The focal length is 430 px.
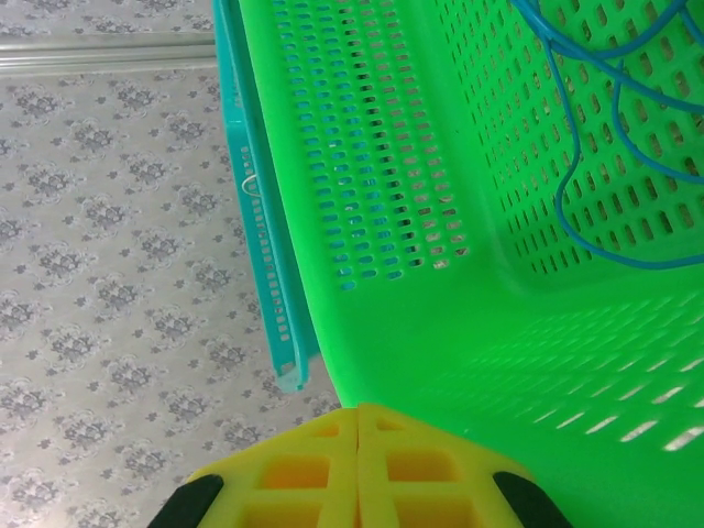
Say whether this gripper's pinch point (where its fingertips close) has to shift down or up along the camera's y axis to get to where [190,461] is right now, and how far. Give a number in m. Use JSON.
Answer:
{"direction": "down", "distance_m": 0.236}

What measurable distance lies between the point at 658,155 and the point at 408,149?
112mm

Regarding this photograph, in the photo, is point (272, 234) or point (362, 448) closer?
point (362, 448)

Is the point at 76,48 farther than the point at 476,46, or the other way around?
the point at 76,48

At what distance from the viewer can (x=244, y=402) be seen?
617 mm

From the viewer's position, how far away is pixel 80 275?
0.586 meters

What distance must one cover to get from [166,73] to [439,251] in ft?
2.053

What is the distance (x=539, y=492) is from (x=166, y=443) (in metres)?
0.633

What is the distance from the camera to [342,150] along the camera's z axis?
0.217 m

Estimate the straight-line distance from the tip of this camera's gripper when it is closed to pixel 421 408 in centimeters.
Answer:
7.4

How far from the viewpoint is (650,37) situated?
12.1 centimetres

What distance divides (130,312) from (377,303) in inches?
20.23

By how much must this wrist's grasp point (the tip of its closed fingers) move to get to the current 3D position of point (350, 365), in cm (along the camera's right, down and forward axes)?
(-0.2, 0.9, 9.4)

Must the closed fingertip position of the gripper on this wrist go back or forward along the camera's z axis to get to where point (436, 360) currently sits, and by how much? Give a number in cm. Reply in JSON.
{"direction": "forward", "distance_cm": 9.2}

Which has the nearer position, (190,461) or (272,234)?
(272,234)

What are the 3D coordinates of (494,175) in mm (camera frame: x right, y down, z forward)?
(68, -43, 206)

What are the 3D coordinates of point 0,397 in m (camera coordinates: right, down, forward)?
(-0.450, 0.170, 0.543)

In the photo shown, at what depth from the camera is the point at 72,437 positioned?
55.6 cm

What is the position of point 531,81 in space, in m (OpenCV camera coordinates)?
(0.071, -0.073, 0.170)

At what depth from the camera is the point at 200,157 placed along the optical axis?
650mm

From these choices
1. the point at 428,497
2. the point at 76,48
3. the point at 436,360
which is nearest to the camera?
the point at 428,497

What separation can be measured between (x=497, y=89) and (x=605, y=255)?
0.292ft

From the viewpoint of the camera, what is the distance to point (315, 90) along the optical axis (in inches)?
8.84

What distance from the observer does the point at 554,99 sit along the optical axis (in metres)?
0.162

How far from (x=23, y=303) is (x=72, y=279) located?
63 millimetres

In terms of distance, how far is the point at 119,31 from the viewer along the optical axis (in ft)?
1.987

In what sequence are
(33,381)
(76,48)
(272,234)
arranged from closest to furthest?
(272,234) < (33,381) < (76,48)
